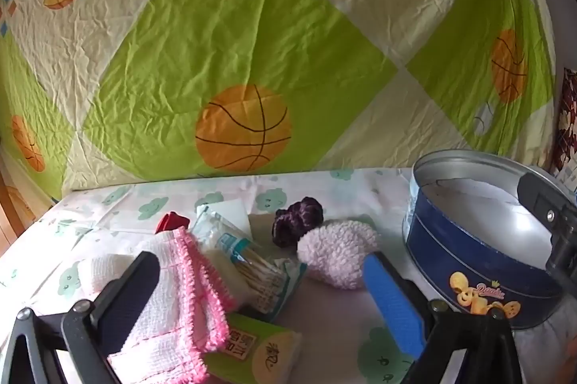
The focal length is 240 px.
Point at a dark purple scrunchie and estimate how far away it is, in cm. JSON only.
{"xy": [297, 221], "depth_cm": 22.8}
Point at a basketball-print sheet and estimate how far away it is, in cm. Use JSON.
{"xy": [243, 71], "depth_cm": 30.6}
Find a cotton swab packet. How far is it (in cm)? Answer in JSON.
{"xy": [243, 263], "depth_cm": 18.3}
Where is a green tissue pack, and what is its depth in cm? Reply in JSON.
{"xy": [260, 350], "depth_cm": 12.5}
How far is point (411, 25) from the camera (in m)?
0.252
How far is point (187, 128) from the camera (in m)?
0.352
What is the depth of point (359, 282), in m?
0.180
